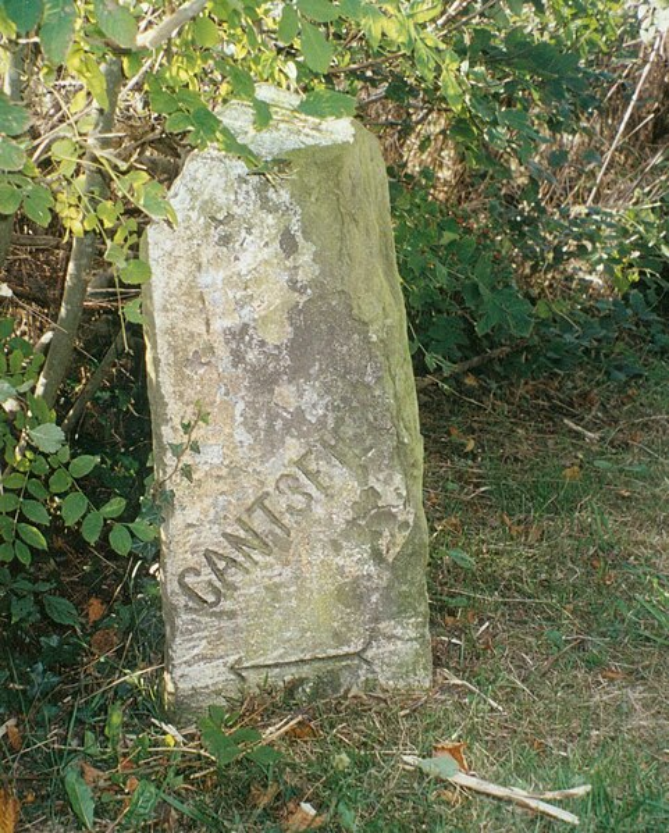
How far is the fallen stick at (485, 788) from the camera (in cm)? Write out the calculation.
Edges: (401, 758), (583, 796)
Actual size ≈ 36.4 cm
Size in the image = sqrt((583 - 401)^2 + (796 - 758)^2) = 186 px
Focal length ≈ 1120 px
Depth = focal length * actual size / size in the image = 1120 * 36.4 / 186 = 219.2 cm
